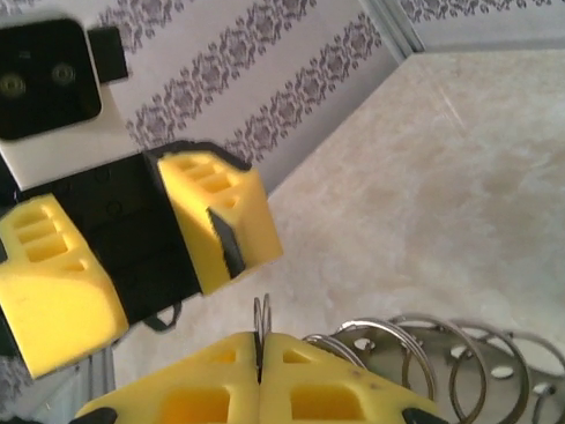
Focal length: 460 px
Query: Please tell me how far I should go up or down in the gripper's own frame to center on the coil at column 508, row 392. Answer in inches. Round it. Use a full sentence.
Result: From the hand camera's perspective, the coil at column 508, row 392 is offset from the gripper centerline by 7 inches down.
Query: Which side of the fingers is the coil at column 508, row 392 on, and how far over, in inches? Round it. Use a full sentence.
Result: The arm's lateral step to align the jaws with the coil at column 508, row 392 is 7 inches right.
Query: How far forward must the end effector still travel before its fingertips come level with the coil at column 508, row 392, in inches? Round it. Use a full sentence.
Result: The approach depth from the fingertips to the coil at column 508, row 392 is about 6 inches.
